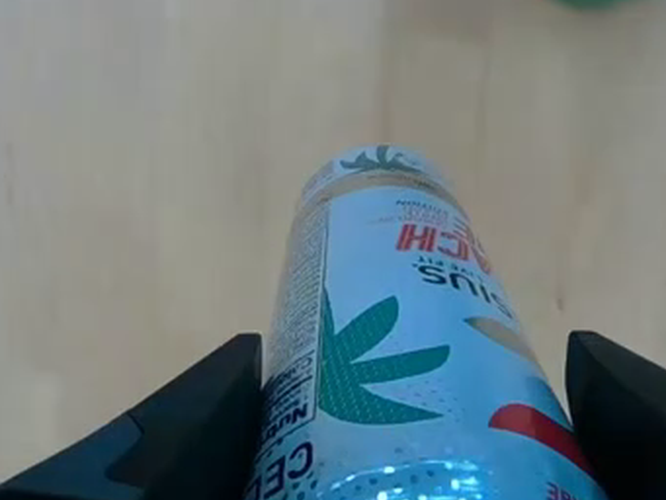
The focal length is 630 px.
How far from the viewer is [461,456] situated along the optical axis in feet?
0.250

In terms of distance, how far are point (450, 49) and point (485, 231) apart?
8.1 cm

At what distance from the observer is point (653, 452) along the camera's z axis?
0.072 metres

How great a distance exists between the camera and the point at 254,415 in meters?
0.093

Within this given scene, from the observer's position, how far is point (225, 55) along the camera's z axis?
0.272 m

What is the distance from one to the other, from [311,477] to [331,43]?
226mm

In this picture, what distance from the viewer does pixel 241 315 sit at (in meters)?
0.292

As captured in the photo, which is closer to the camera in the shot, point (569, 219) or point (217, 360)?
point (217, 360)

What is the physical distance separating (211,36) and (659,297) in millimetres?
234

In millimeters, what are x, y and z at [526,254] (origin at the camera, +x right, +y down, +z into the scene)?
(88, 2, 288)

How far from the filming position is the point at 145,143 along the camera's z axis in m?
0.278

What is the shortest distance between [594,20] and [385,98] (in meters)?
0.096

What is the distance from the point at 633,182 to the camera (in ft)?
0.926

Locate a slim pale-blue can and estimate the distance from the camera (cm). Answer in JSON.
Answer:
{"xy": [401, 381], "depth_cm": 8.9}

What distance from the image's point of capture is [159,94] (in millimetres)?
275

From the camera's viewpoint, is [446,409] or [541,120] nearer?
[446,409]

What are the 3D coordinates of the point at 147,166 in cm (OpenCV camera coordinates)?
(-8.2, -3.7, 28.0)

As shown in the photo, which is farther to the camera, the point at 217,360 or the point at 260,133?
the point at 260,133
